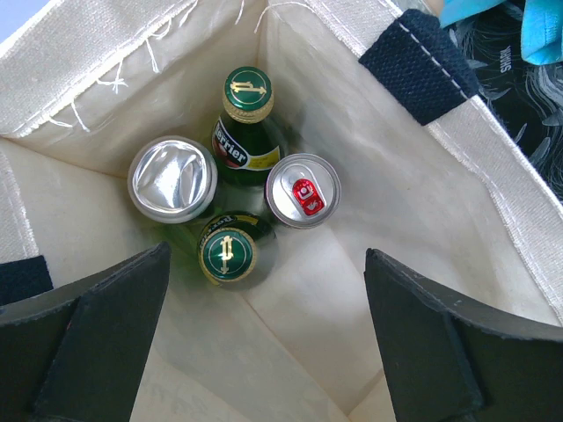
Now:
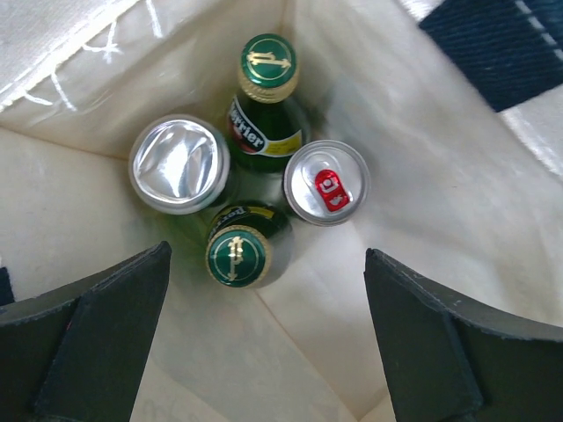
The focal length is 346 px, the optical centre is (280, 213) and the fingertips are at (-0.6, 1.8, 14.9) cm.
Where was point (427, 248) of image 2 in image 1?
[396, 246]
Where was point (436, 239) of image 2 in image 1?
[403, 237]
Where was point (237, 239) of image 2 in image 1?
[227, 238]
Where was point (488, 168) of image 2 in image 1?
[429, 171]
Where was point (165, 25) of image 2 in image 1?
[160, 62]
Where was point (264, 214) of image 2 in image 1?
[249, 220]
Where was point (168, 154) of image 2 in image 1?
[163, 170]
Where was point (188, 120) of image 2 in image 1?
[179, 140]
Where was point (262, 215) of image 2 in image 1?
[248, 222]
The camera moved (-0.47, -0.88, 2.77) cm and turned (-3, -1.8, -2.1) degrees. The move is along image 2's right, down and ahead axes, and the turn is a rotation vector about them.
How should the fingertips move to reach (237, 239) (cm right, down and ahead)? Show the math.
Match in image 1: (227, 238)
Lens distortion: small
Without the rotation = (227, 238) rotated by (3, 1.8, 2.1) degrees = (238, 218)
Parallax in y = 218 - 239 = -21 px
Pixels from centre = 218 - 213 = 5 px
Depth = (focal length * move down - pixels from centre * move ahead) / parallax = (346 * (-0.88) - 5 * 2.77) / (-21) = (-304.48 - 13.85) / (-21) = -318.33 / (-21) = 15.2 cm
Right of the camera = (x - centre x) * depth / focal length = (237 - 280) * 15.2 / 346 = -1.9 cm
Down from the camera = (y - centre y) * depth / focal length = (239 - 213) * 15.2 / 346 = 1.1 cm
Offset = (right, down, depth) - fingertips = (-1.9, 1.1, 15.2) - (-0.6, 1.8, 14.9) = (-1.3, -0.7, 0.3) cm
Is that point where the fingertips would close? maybe
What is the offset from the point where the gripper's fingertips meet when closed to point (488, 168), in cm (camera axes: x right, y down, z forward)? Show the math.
Match in image 1: (429, 171)
Lens distortion: small
Without the rotation = (429, 171) rotated by (3, 1.8, 2.1) degrees = (445, 158)
Parallax in x = 445 - 488 = -43 px
Pixels from centre = 445 - 280 = 165 px
Depth = (focal length * move right - pixels from centre * move ahead) / parallax = (346 * (-0.47) - 165 * 2.77) / (-43) = (-162.62 - 457.05) / (-43) = -619.67 / (-43) = 14.4 cm
Right of the camera = (x - centre x) * depth / focal length = (488 - 280) * 14.4 / 346 = 8.7 cm
Down from the camera = (y - centre y) * depth / focal length = (168 - 213) * 14.4 / 346 = -1.9 cm
Offset = (right, down, depth) - fingertips = (8.7, -1.9, 14.4) - (-0.6, 1.8, 14.9) = (9.3, -3.7, -0.5) cm
Is that point where the fingertips would close? no
